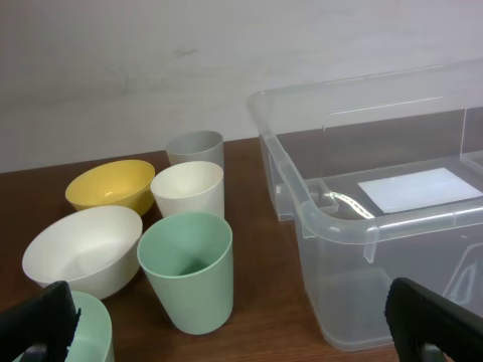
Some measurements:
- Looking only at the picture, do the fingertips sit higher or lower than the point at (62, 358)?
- higher
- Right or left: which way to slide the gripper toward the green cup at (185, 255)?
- left
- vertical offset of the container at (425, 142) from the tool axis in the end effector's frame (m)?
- down 0.074 m
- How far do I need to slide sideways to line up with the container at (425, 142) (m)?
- right 0.259 m
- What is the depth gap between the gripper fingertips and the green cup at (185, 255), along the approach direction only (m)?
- 0.167 m
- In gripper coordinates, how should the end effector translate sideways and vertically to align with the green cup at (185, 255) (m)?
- left 0.045 m and down 0.120 m
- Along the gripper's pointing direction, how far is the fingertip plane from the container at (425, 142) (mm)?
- 352 mm
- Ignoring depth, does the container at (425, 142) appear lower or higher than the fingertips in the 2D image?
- higher
